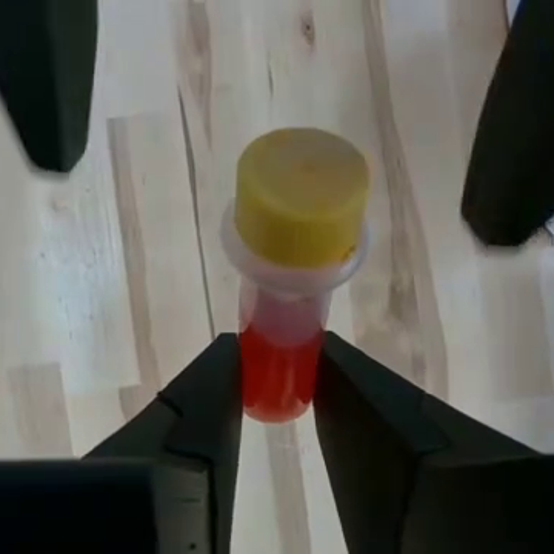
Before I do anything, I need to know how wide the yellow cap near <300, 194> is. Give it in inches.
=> roughly 0.6 in
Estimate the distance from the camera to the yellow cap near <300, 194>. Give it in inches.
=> roughly 2.2 in
